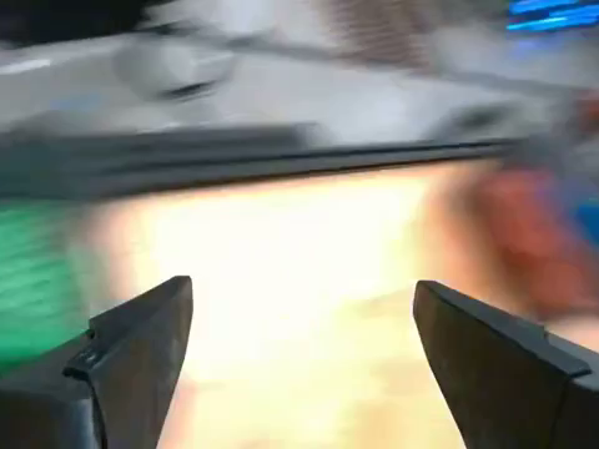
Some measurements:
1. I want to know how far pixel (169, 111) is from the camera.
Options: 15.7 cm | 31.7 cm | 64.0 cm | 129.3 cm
129.3 cm
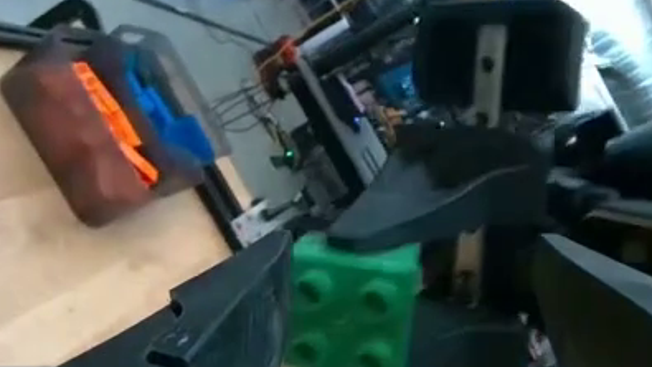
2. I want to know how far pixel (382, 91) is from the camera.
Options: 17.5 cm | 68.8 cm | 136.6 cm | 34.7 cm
136.6 cm
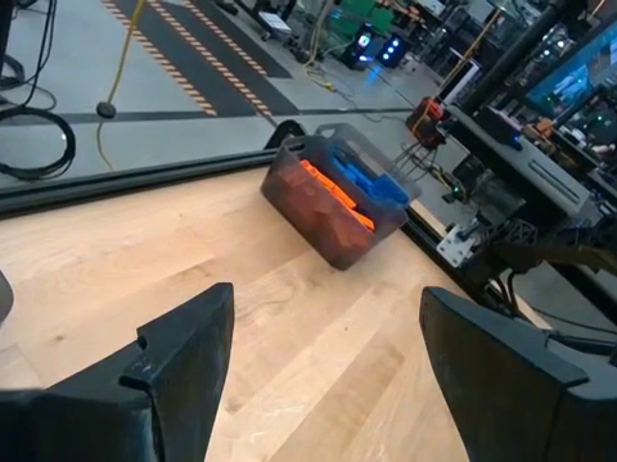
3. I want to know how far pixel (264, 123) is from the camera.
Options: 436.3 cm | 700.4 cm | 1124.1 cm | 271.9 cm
271.9 cm
